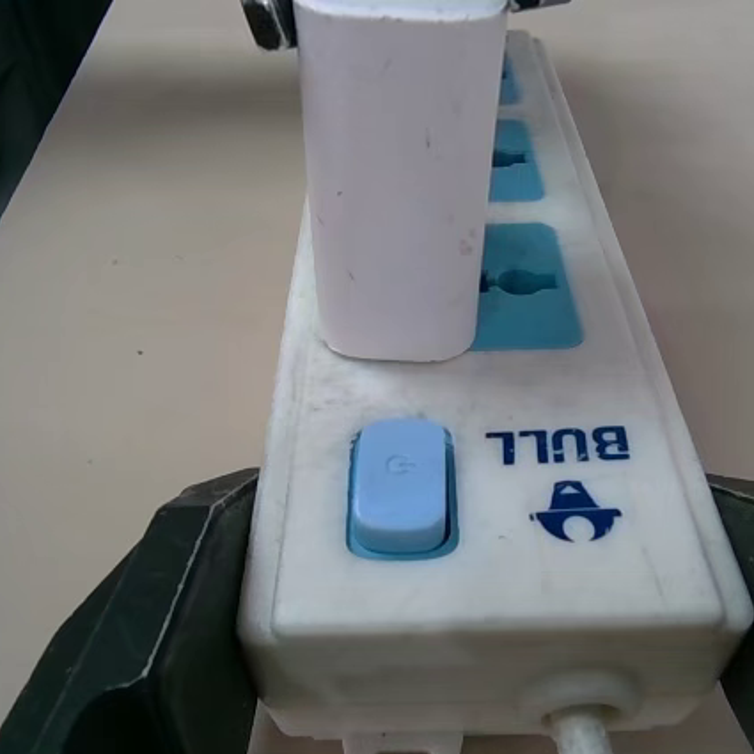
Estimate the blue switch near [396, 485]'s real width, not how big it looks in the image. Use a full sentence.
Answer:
From the image, the width of the blue switch near [396, 485] is estimated at 0.5 in.
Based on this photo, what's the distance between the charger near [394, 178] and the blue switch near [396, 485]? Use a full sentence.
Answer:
The Euclidean distance from the charger near [394, 178] to the blue switch near [396, 485] measures 1.4 in.
